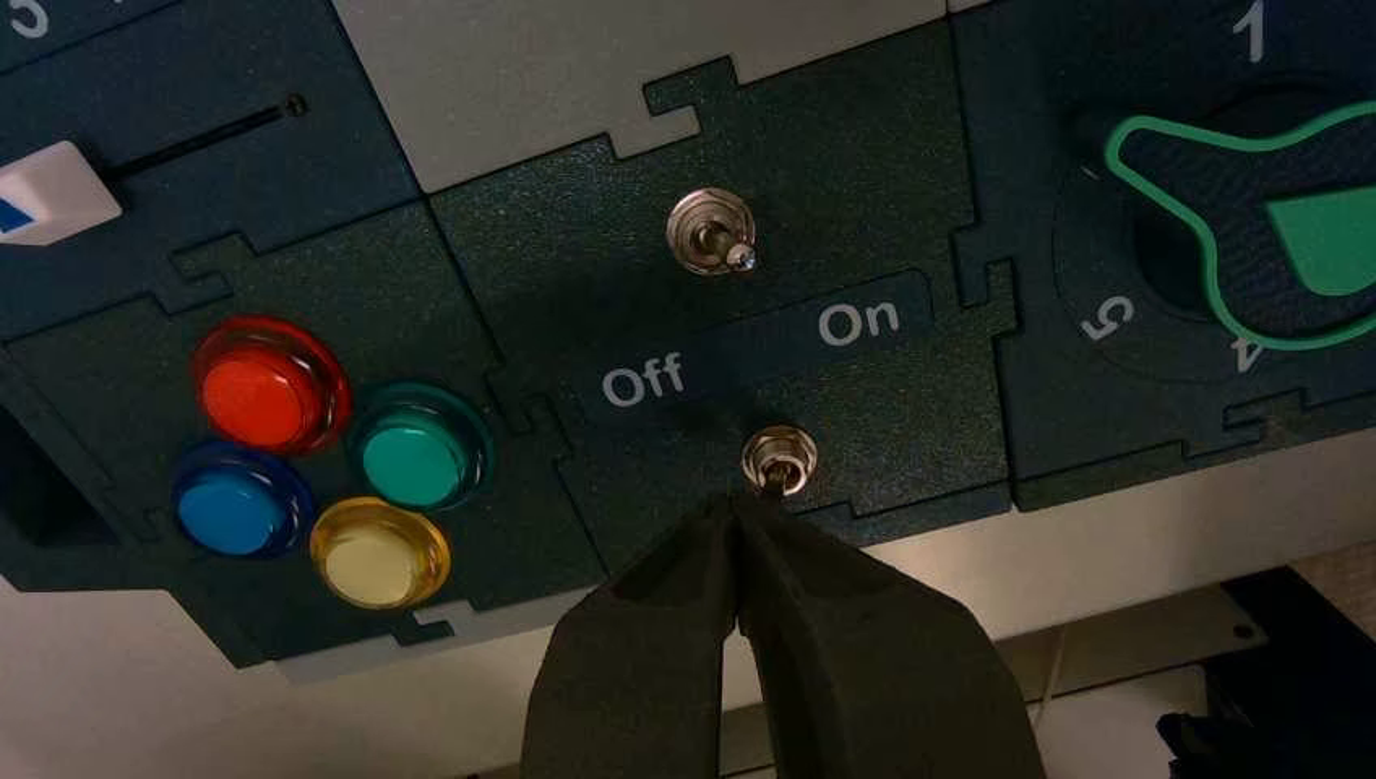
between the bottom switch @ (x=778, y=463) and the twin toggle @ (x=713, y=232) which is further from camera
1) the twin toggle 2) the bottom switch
2
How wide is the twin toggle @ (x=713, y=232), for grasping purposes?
1.7 centimetres.
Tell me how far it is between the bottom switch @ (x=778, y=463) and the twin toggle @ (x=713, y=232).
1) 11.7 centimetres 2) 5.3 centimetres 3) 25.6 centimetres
2
